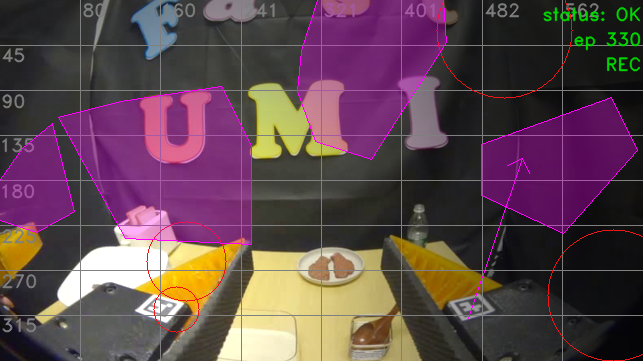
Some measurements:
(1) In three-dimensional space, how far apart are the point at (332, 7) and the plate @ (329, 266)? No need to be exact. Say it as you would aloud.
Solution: one hundred eleven centimetres
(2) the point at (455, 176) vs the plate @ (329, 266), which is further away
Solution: the point at (455, 176)
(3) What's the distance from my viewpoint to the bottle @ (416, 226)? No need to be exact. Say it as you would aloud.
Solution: seventy-one centimetres
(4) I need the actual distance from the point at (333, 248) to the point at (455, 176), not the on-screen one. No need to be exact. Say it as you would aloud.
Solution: fifty-six centimetres
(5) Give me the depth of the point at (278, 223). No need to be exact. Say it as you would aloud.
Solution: ninety-eight centimetres
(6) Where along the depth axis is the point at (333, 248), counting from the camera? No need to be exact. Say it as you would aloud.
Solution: eighty-seven centimetres
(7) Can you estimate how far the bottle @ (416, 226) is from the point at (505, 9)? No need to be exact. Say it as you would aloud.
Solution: one hundred twenty-three centimetres
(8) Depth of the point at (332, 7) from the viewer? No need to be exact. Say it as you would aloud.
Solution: eighty-seven centimetres
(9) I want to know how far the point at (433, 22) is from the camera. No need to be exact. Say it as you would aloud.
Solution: eighty-nine centimetres
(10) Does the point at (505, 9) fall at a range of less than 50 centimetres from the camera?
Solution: no
